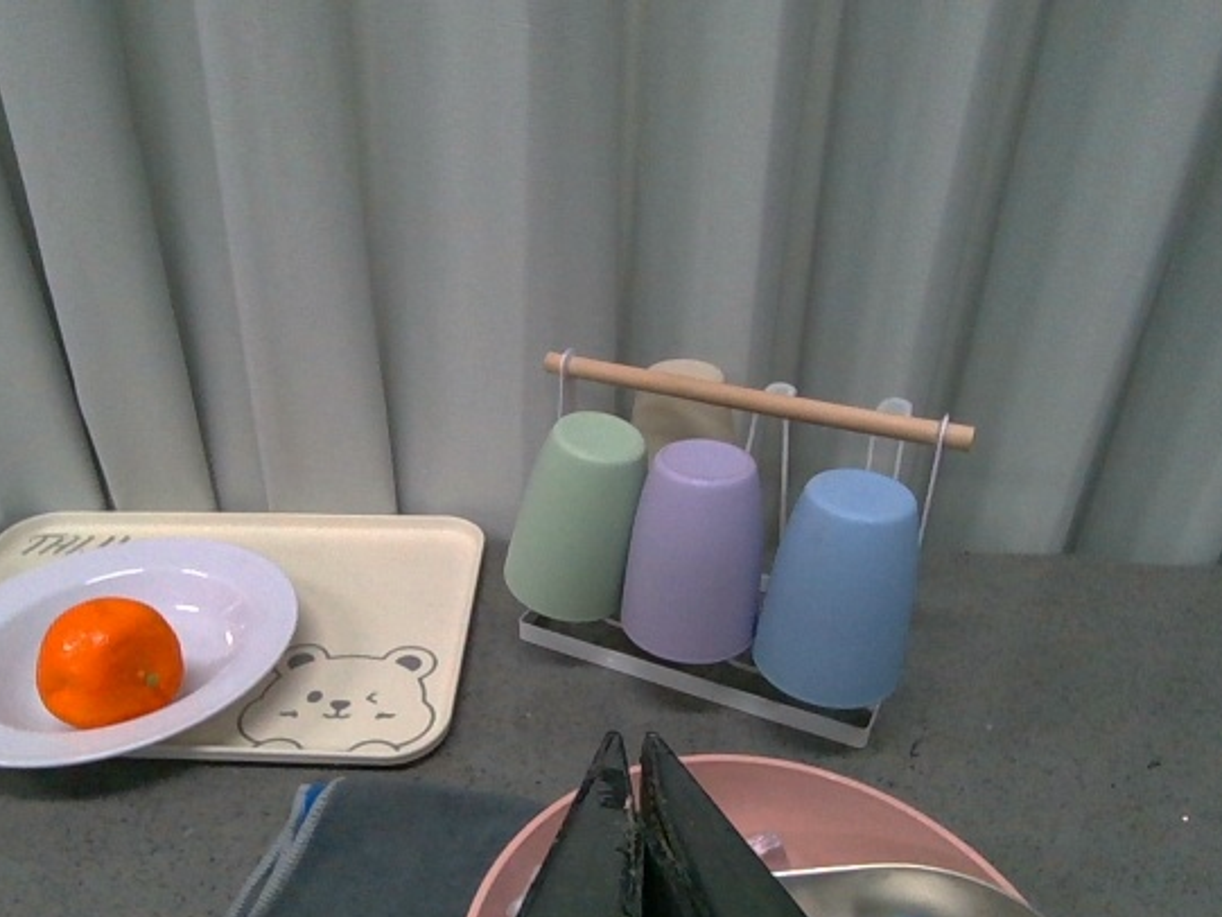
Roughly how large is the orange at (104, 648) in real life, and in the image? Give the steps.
True span ≈ 7.2 cm
Edges: (93, 598), (121, 722)
Apparent span = √((121 - 93)² + (722 - 598)²) = 127 px
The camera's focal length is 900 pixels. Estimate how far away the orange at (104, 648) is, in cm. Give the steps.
Distance = focal length × true span / apparent span = 900 × 7.2 / 127 = 51.0 cm
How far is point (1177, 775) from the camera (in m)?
0.49
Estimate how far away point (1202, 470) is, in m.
0.66
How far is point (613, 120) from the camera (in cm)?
57.3
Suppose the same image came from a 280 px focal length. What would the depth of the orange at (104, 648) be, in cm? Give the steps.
Distance = focal length × true span / apparent span = 280 × 7.2 / 127 = 15.9 cm
